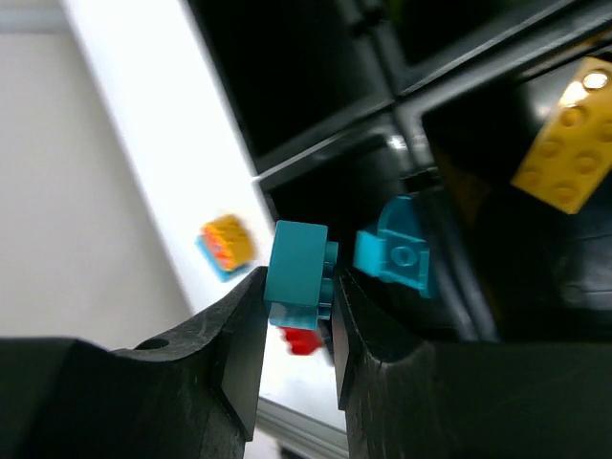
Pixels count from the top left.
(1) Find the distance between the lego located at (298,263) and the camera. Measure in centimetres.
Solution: 13.5
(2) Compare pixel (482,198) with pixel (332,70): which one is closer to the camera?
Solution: pixel (482,198)
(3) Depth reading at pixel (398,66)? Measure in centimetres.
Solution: 15.5
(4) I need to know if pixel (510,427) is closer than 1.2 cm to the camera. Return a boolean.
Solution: False
